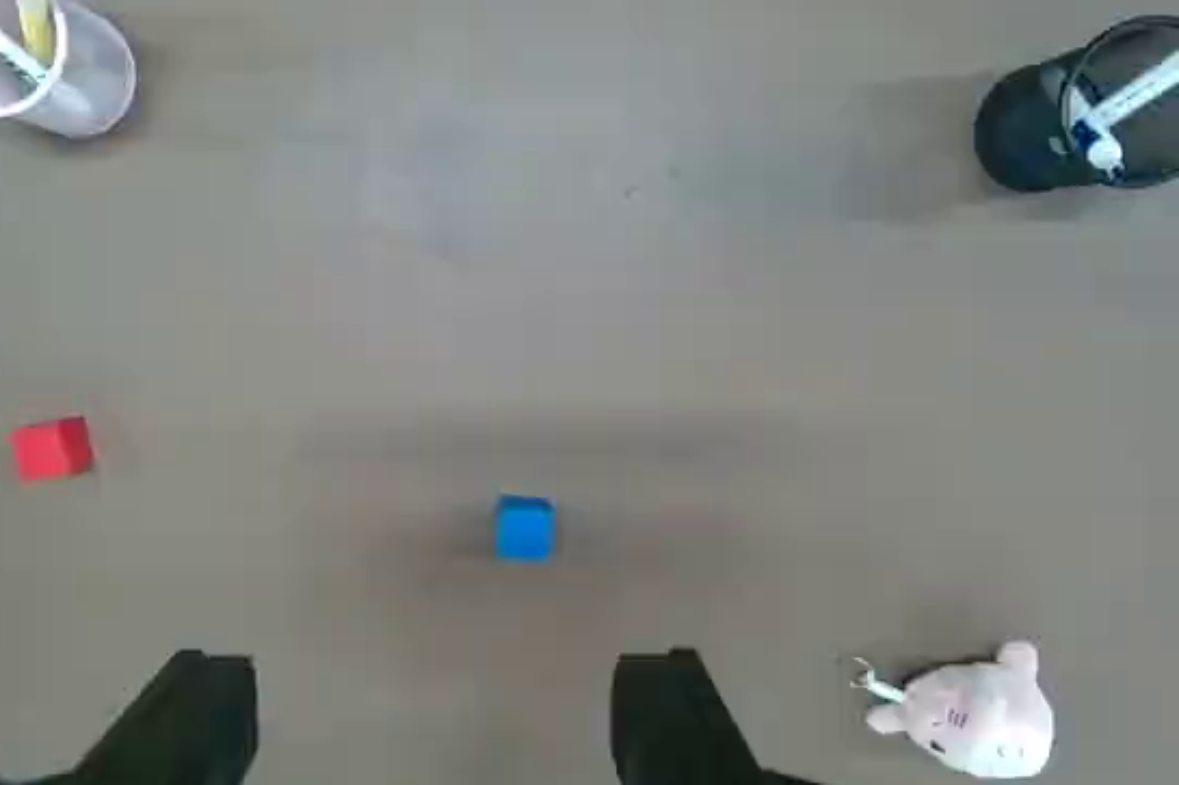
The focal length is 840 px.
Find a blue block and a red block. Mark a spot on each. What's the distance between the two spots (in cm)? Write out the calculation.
Blue block: at (524, 530), depth ≈ 56.3 cm
Red block: at (50, 446), depth ≈ 56.0 cm
Gap in the image plane ≈ 32.4 cm
Depth gap = 56.3 − 56.0 = 0.3 cm
Total distance = √(gap in the image plane² + depth gap²) = √(32.4² + 0.3²) = 32.4 cm
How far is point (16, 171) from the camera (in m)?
0.567
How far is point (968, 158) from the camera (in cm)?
55.3
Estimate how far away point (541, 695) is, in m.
0.619
